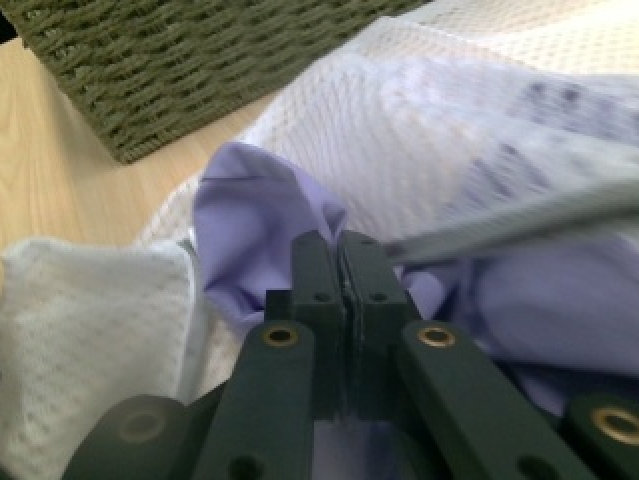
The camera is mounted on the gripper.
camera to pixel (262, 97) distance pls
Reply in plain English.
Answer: Relative to the camera, pixel (262, 97) sits at a depth of 27.4 centimetres.
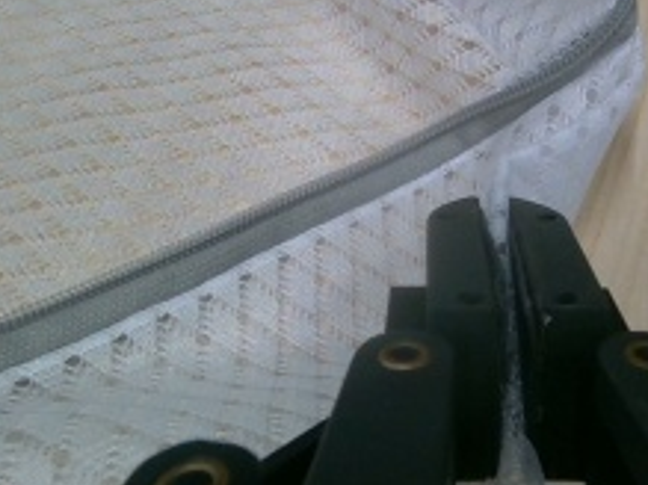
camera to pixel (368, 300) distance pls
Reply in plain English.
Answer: Relative to the camera, pixel (368, 300) sits at a depth of 12.0 centimetres.
